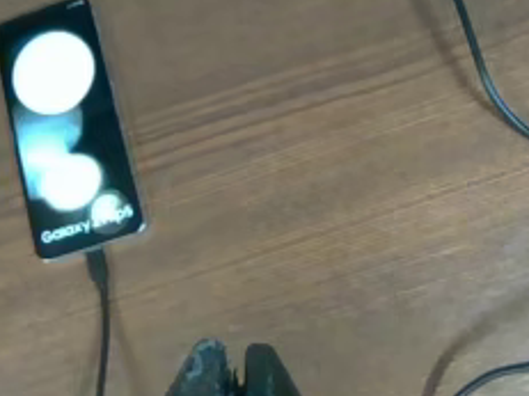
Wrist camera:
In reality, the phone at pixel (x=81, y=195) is 2.7 in wide.
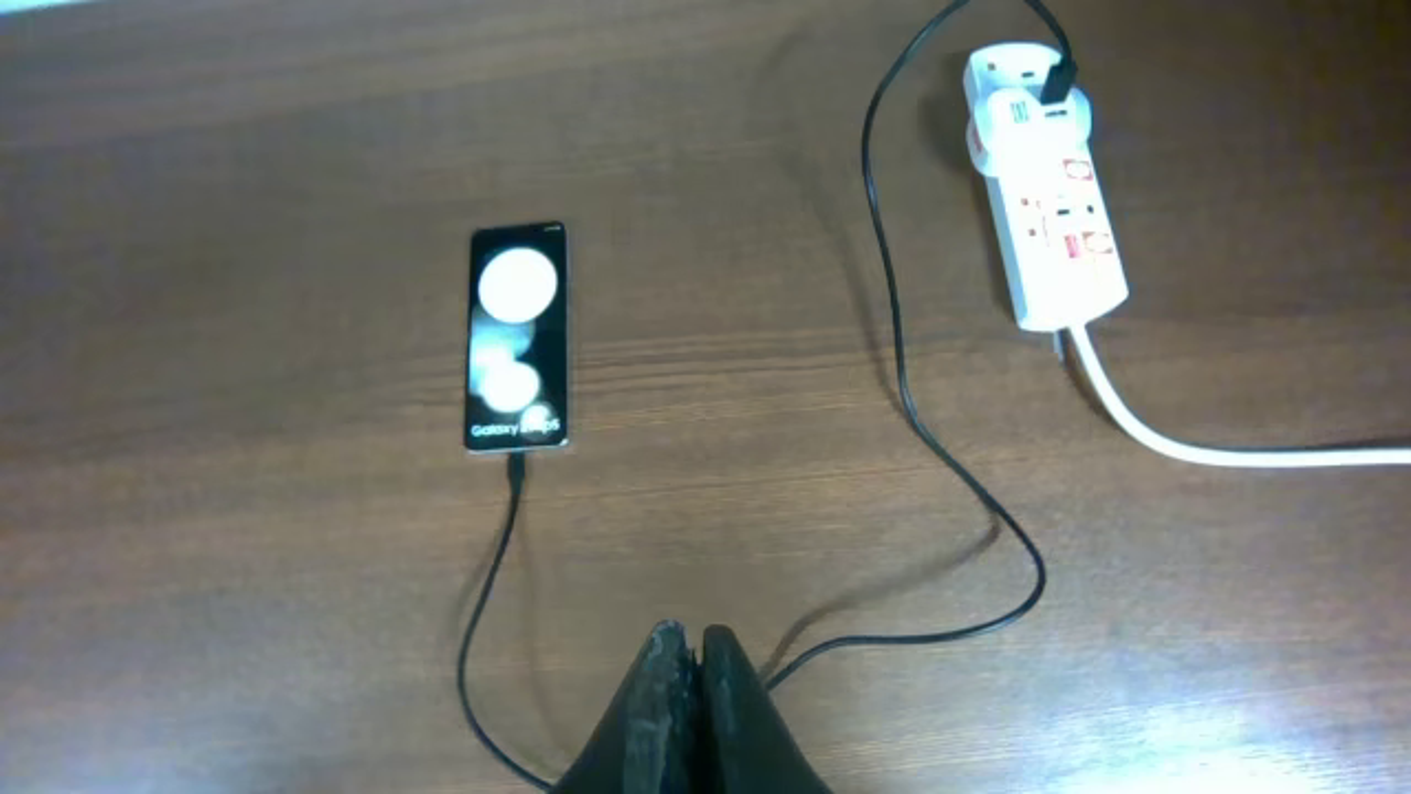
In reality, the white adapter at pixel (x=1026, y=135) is 2.8 in wide.
